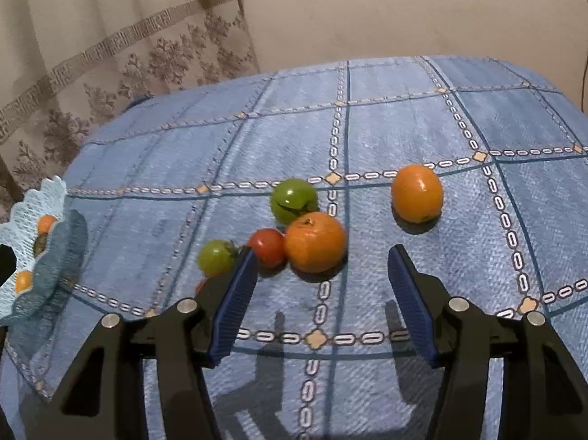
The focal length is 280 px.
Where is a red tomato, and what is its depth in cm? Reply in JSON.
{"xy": [266, 241], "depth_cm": 16.9}
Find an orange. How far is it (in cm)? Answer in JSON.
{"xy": [316, 241], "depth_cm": 15.6}
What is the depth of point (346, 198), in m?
0.212
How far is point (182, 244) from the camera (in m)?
0.203
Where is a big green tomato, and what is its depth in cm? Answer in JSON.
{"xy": [294, 198], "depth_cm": 18.6}
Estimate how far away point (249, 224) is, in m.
0.210
